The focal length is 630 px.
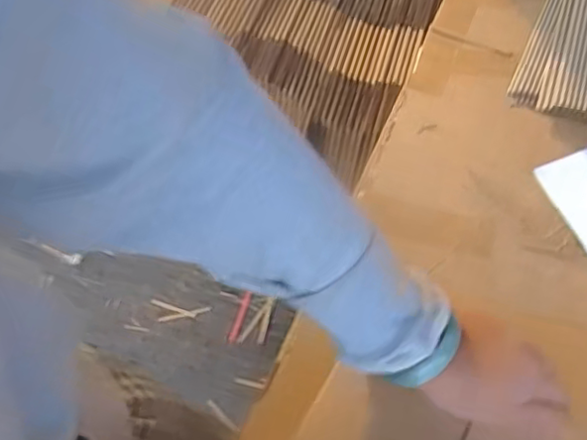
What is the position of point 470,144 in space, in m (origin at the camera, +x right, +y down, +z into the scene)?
(0.189, -0.081, 0.660)

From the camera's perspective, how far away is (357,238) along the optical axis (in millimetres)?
334

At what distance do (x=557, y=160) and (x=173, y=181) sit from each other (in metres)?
0.466

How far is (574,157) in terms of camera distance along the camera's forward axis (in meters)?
0.617

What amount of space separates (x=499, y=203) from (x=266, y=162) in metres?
0.381

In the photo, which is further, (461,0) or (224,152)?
(461,0)

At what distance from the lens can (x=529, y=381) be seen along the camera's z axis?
378 millimetres

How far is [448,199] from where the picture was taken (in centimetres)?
62.7

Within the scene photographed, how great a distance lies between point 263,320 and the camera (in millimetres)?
1433

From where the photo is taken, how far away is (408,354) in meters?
0.351

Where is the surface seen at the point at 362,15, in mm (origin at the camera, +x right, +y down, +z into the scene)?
(120, -360, 1097)

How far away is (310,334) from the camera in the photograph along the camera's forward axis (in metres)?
0.579

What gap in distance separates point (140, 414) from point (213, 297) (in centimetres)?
97.7

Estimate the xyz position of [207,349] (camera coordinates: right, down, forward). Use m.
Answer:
(-0.182, 0.280, 1.440)

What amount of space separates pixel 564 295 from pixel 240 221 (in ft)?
1.227

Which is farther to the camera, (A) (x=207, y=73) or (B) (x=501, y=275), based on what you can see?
(B) (x=501, y=275)

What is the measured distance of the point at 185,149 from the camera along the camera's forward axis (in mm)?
275

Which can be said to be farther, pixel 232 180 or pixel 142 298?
pixel 142 298

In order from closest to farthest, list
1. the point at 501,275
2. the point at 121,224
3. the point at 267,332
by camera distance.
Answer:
the point at 121,224
the point at 501,275
the point at 267,332

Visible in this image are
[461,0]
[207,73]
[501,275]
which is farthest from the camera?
[461,0]

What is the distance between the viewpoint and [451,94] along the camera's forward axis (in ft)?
2.284

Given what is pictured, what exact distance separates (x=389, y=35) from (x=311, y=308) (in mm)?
818

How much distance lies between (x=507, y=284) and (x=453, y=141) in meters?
0.175
